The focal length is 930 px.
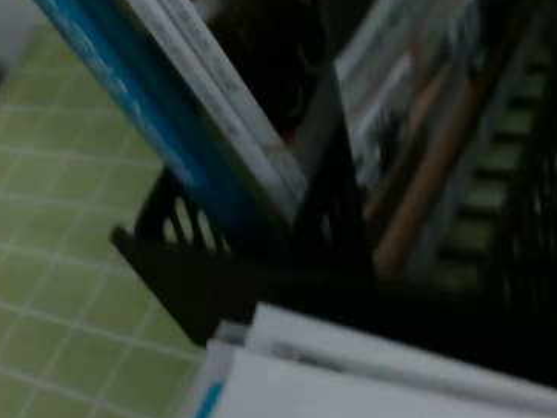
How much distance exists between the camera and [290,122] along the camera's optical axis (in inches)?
16.46

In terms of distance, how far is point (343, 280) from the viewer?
344 mm

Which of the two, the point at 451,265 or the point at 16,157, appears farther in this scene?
the point at 16,157

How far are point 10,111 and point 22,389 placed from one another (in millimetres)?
255

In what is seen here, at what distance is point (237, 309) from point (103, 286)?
16.4 centimetres

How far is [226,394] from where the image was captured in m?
0.339

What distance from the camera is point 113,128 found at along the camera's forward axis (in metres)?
0.633

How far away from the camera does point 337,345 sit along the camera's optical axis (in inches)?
13.17

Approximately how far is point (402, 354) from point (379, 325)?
0.107 ft

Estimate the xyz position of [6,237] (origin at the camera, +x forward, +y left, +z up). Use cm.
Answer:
(61.1, 18.2, -1.9)

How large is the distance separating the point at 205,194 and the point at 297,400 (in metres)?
0.120

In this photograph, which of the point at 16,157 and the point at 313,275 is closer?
the point at 313,275

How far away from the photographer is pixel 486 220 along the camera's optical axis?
1.533 feet

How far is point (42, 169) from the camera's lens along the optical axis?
0.639 m

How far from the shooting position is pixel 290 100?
16.35 inches

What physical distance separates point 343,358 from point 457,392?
43mm

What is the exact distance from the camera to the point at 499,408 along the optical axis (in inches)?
11.44

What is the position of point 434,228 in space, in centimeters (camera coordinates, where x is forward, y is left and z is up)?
(44.5, -7.3, -0.9)

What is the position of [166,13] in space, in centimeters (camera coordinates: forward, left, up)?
(35.0, 4.2, 7.4)

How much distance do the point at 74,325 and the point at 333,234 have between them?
193 mm
